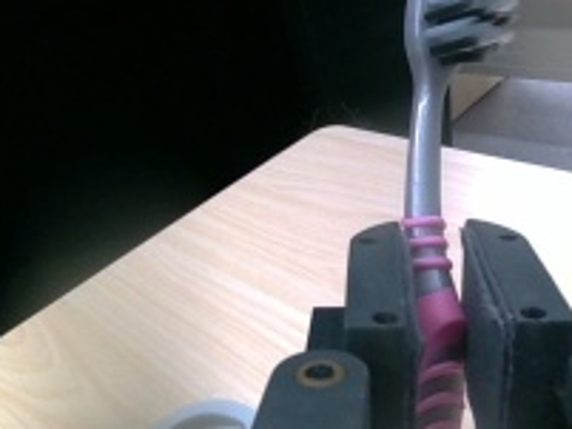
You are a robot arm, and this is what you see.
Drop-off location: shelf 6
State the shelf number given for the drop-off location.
The drop-off location is shelf 6.
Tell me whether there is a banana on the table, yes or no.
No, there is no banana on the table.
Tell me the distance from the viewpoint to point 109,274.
About 53.3 centimeters.
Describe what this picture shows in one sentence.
A dark gripper holds a grey-and-pink toothbrush upright above a light wooden table, with a very dark area to the left.
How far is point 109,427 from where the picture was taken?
About 38.5 centimeters.
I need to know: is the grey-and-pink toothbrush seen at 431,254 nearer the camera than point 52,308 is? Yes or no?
Yes.
